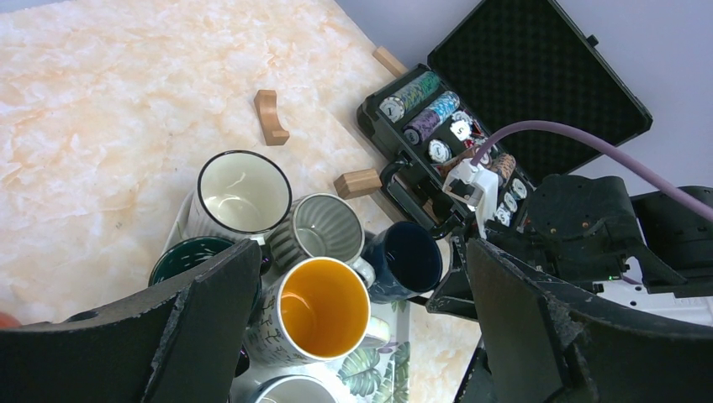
Operator: lateral delta fingertips to the mug near 320,230
Round it. Say it as you would aloud.
Robot: Two inches to the left
Operator: Robot, how far are your fingertips from the tray near 362,378? Round it. Say it as you would aloud.
Robot: Thirteen inches
Operator: Report the distance the mug near 320,230 lies ahead of the fingertips along the gripper's heading. Round it. Say it as you would aloud.
Robot: Seven inches
